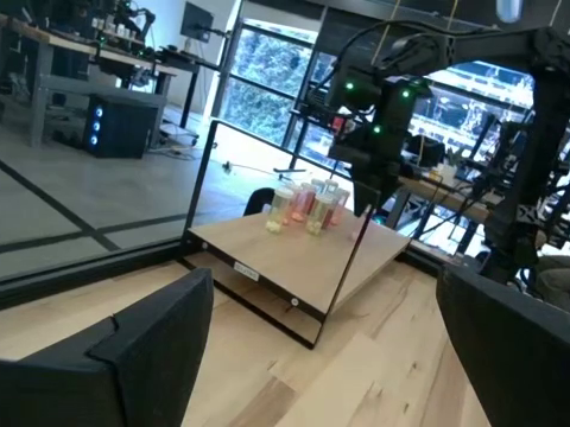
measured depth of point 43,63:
2161 mm
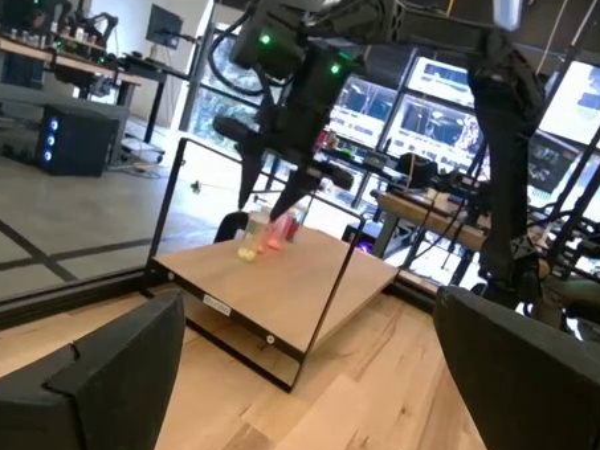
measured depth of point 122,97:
3207 mm
